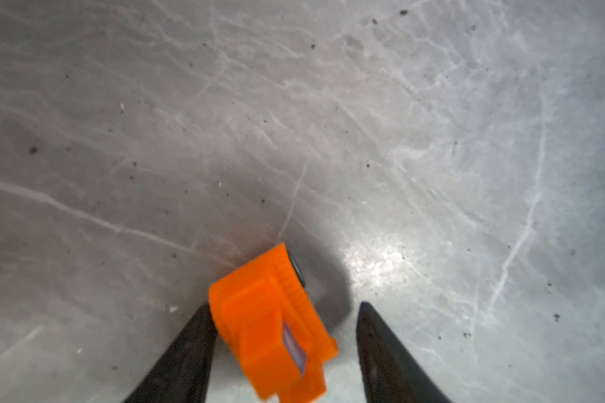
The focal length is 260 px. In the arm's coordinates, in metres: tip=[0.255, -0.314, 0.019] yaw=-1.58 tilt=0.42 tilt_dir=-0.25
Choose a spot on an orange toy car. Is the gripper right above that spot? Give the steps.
Orange toy car: pixel (268, 323)
Where the gripper would land: (283, 319)
Offset right in the image: about -0.006 m
Offset up in the image: about 0.009 m
Image right, in the arm's axes = (cos(yaw), sin(yaw)) = (cos(-1.58), sin(-1.58)) = (-0.009, -1.000)
Image up, in the arm's axes = (-sin(yaw), cos(yaw)) = (1.000, -0.009)
Move = offset right * image right + offset up * image up = -0.006 * (-0.009, -1.000) + 0.009 * (1.000, -0.009) = (0.009, 0.006) m
New position = tip + move = (0.255, -0.314) + (0.009, 0.006) = (0.264, -0.308) m
Distance to move = sqrt(0.009^2 + 0.006^2) = 0.011 m
Lined up (within 0.02 m)? 0.011 < 0.02, so yes
